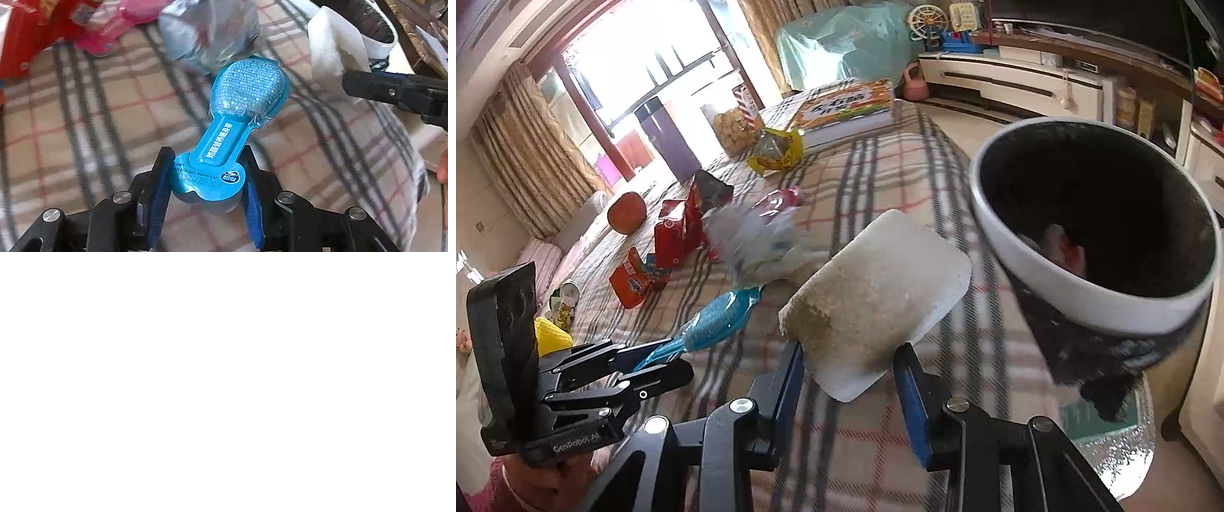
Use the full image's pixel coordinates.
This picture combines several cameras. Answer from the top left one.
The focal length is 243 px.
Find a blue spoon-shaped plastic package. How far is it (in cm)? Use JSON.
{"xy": [238, 101], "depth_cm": 12.4}
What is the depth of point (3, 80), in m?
0.132
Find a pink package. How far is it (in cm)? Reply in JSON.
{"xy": [133, 15], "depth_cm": 19.0}
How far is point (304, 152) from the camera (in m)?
0.154
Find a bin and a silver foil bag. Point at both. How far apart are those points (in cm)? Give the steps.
Bin: pixel (341, 7), depth ≈ 37.3 cm
Silver foil bag: pixel (211, 26), depth ≈ 14.2 cm
Gap across the image ≈ 27.3 cm
Depth gap = 37.3 - 14.2 = 23.1 cm
Straight-line distance = sqrt(gap across the image^2 + depth gap^2) = sqrt(27.3^2 + 23.1^2) = 35.8 cm
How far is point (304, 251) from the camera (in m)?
0.052
